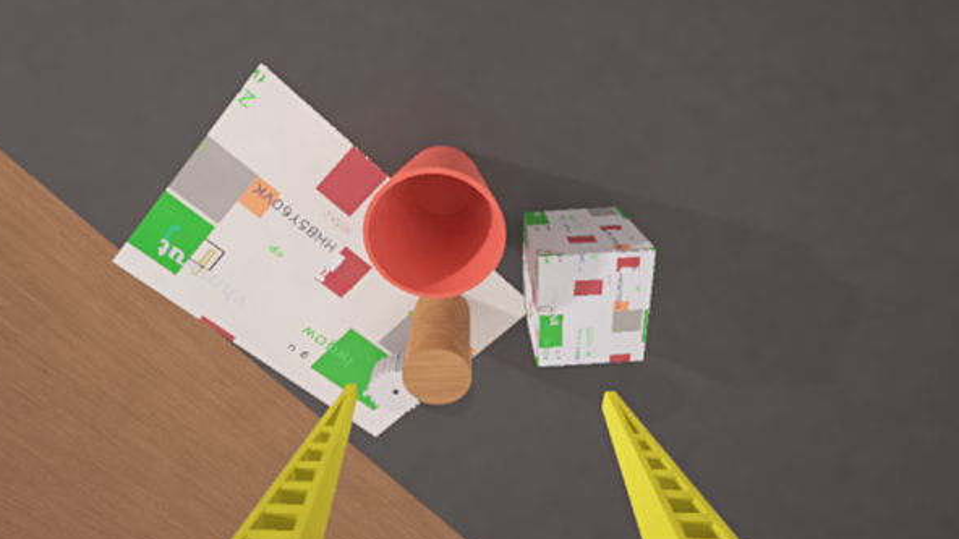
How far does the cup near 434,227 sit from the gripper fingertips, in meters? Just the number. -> 0.202
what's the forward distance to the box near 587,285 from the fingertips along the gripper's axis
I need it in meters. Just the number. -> 0.144
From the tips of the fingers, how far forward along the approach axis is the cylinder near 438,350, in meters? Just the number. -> 0.141
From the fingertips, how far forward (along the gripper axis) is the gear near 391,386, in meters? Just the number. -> 0.200
